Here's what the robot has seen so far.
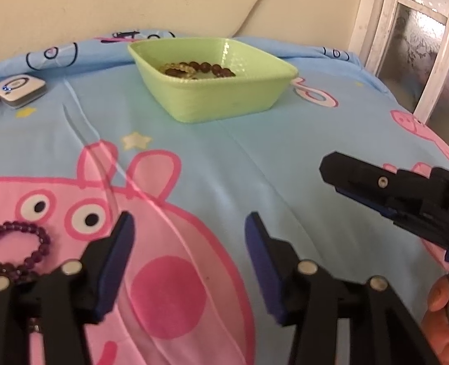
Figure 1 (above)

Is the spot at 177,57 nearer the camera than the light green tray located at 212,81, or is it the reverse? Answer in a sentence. That's the light green tray located at 212,81.
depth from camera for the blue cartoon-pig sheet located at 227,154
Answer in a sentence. I'd estimate 22.5 cm.
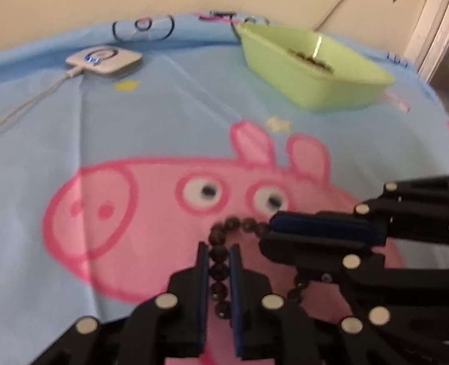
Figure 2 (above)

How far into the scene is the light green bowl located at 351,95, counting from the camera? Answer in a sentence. The light green bowl located at 351,95 sits about 25.0 cm away.
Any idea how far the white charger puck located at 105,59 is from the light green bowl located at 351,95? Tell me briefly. Roughly 27.9 cm.
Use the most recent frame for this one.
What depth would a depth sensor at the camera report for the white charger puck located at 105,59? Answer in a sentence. The depth is 24.9 cm.
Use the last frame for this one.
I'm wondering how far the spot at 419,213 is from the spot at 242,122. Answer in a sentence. I get 16.2 cm.
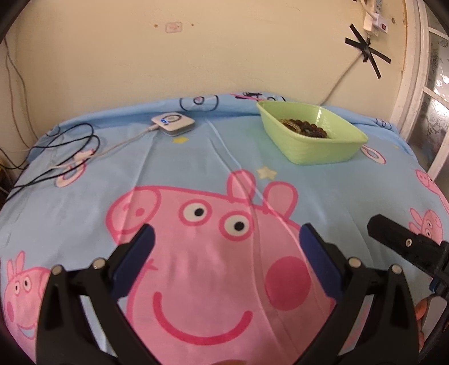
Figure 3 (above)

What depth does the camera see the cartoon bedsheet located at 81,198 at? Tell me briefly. Roughly 18.2 cm from the viewpoint.
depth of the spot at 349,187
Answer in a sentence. The camera is 20.9 cm from the spot at 349,187.
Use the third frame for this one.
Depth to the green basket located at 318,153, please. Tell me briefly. About 22.1 cm from the camera.
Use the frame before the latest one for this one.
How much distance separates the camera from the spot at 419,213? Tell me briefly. Depth: 9.5 cm.
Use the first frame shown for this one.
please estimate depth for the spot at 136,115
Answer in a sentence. I'd say 24.5 cm.
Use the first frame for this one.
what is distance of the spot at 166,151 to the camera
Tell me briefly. About 21.4 cm from the camera.
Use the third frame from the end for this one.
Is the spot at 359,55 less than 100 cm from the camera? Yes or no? Yes.
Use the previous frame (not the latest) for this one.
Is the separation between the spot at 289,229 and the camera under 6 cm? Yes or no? No.
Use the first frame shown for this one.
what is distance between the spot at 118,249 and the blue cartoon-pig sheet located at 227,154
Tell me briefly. Somewhere around 15.1 cm.
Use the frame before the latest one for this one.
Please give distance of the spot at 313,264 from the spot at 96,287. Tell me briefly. Around 10.7 cm, point to point.
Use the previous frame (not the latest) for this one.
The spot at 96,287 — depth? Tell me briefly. Close to 11.3 cm.
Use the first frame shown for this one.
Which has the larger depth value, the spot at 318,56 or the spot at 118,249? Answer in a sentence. That's the spot at 318,56.
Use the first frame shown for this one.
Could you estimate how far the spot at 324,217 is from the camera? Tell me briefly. Around 19.0 cm.
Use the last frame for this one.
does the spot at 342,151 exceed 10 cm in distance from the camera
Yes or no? Yes.
